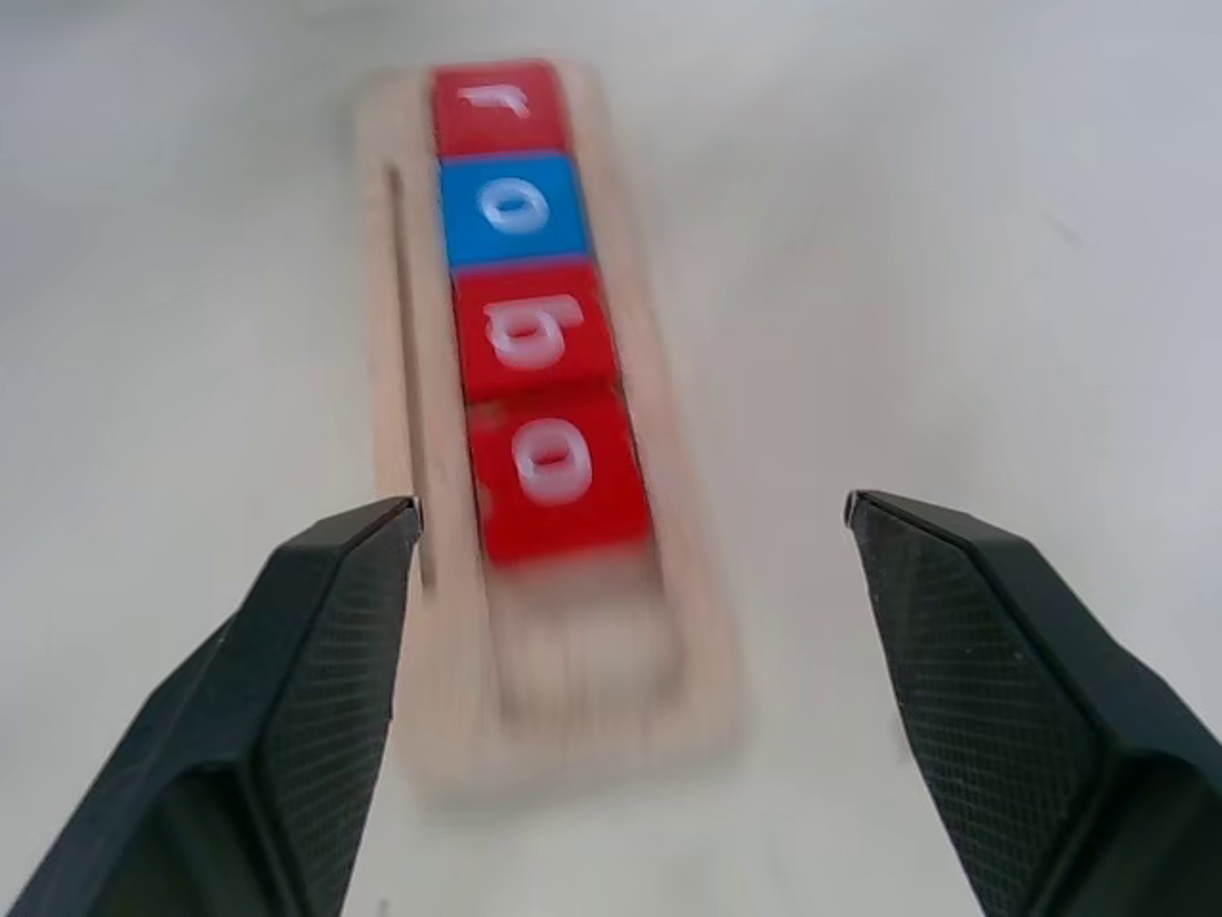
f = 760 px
Q: the blue block seen at 510,209 how wide
Give it in inches. Digits only.
A: 1.3
